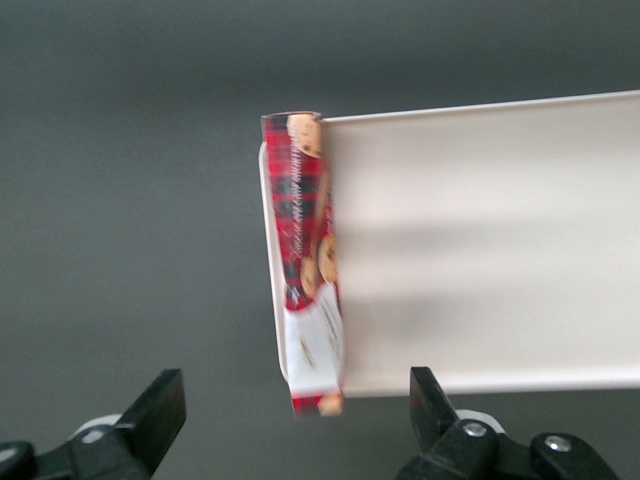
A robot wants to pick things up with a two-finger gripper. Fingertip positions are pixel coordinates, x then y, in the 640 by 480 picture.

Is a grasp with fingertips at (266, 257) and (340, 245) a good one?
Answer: Yes

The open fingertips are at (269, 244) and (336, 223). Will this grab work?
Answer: Yes

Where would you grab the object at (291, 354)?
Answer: [[265, 251], [338, 259]]

